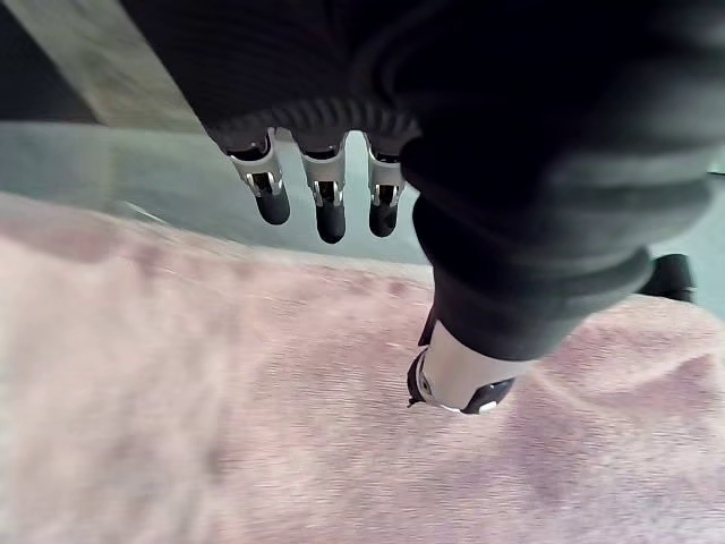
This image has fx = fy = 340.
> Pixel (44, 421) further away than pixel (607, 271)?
Yes
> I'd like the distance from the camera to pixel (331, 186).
16.0 centimeters
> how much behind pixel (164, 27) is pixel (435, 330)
3.3 centimeters
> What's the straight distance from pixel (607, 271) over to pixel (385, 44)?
6.3 centimeters
